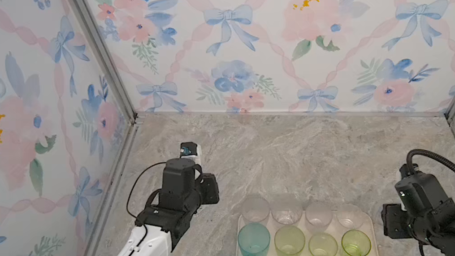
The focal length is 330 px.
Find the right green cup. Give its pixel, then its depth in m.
(356, 244), 0.903 m
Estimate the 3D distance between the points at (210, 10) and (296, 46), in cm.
28.8
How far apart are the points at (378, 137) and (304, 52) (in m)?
0.396
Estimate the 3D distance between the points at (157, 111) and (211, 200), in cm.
64.0
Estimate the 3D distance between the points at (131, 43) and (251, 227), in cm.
69.7
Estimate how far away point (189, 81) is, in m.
1.174
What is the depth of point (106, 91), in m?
1.124
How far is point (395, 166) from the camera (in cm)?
110.1
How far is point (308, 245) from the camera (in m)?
0.842
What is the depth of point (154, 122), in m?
1.228
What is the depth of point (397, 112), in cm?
129.0
